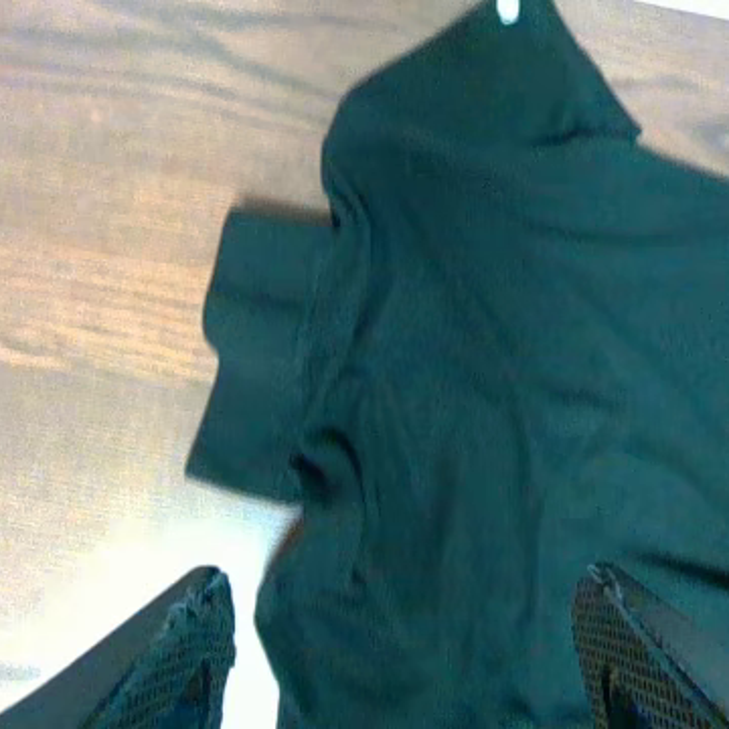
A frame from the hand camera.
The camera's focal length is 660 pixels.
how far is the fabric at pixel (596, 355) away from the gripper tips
Looks like 396 mm.
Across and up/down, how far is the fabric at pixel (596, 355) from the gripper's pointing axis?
It's 135 mm right and 127 mm down in the gripper's frame.
